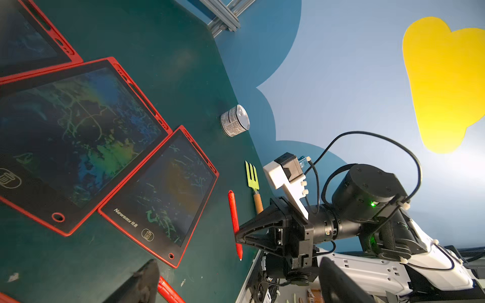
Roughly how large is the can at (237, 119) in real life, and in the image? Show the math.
True size ≈ 8.5 cm
Edge pixels: (222, 127), (247, 115)
Apparent size = √((247 − 222)² + (127 − 115)²) = 28 px
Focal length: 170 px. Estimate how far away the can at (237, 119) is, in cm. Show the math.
Distance from the camera = focal length × true size / apparent size = 170 × 8.5 / 28 = 51.6 cm
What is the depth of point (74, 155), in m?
0.20
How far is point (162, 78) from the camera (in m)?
0.35
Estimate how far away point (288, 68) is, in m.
0.59
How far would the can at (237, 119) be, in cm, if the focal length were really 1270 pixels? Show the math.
Distance from the camera = focal length × true size / apparent size = 1270 × 8.5 / 28 = 385.5 cm
